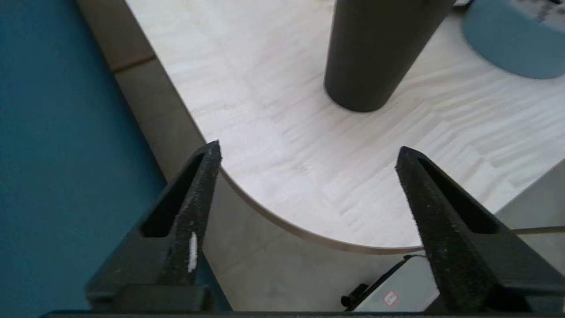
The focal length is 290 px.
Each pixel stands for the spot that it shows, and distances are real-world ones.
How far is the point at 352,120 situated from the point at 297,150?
0.199ft

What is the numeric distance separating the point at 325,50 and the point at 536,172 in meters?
0.223

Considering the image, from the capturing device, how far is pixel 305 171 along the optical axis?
0.760 ft

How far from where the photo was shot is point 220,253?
0.881 m

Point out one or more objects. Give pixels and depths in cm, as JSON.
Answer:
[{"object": "cup", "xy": [375, 49], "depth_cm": 19.6}]

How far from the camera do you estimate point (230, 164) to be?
232 mm

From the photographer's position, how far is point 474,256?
80 millimetres

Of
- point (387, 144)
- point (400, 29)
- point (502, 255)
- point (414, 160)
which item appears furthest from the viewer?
point (387, 144)

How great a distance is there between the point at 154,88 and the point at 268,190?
47.40 inches

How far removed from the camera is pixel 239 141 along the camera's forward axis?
243mm

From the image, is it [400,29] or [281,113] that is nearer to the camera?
[400,29]

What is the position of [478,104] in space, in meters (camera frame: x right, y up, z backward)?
(0.192, 0.054, -0.278)

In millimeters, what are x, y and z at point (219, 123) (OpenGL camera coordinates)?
(-54, 32, -251)

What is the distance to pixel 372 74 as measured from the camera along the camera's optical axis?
0.709ft

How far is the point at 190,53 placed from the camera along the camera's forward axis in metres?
0.294

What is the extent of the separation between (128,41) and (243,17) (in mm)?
1146

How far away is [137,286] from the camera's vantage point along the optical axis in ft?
0.219

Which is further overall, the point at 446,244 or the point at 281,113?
the point at 281,113
